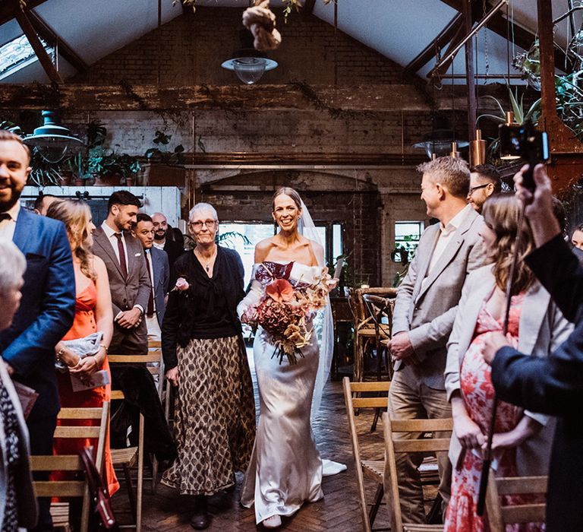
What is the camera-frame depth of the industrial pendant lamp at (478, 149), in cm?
590.2
